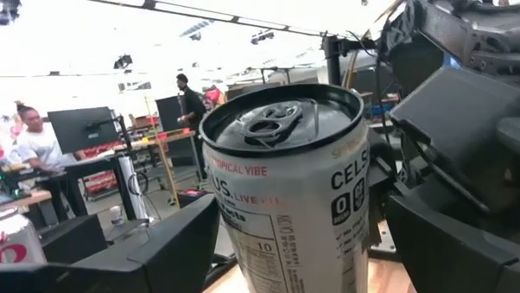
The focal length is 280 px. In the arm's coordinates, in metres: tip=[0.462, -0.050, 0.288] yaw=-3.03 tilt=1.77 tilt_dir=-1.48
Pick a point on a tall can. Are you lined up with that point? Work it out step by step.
Tall can: at (285, 134)
Where the gripper would land if lowered straight down: (304, 206)
Error right in the picture ≈ -0.004 m
Error up in the picture ≈ -0.012 m, after correcting for the viewing angle (in raw pixels, the point is above the landing spot)
Picture right, in the arm's axes = (cos(yaw), sin(yaw)) = (cos(-3.03), sin(-3.03)) = (-0.994, -0.111)
Picture up, in the arm's axes = (-sin(yaw), cos(yaw)) = (0.111, -0.994)
Move = error right · picture right + error up · picture up = -0.004 · (-0.994, -0.111) + (-0.012) · (0.111, -0.994) = (0.003, 0.012) m
New position = tip + move = (0.462, -0.050) + (0.003, 0.012) = (0.465, -0.038) m
Length of the move = √(0.003² + 0.012²) = 0.012 m
Lined up (within 0.02 m)? 0.012 < 0.02, so yes
